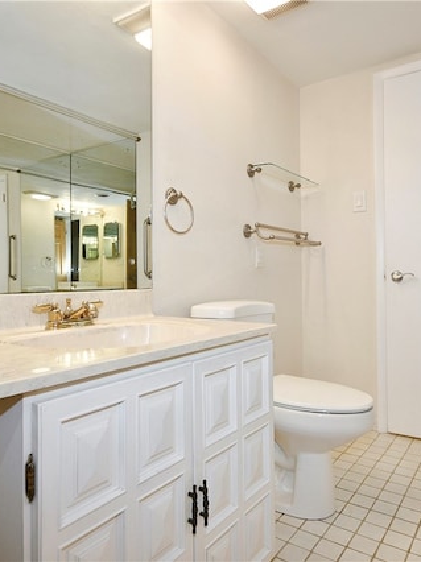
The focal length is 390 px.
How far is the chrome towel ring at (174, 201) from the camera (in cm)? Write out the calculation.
Endpoints: (178, 190), (178, 235)
Real size ≈ 18.3 cm
Size in pixels = 235 − 190 = 45 px
Distance = focal length × real size / size in pixels = 390 × 18.3 / 45 = 158.6 cm
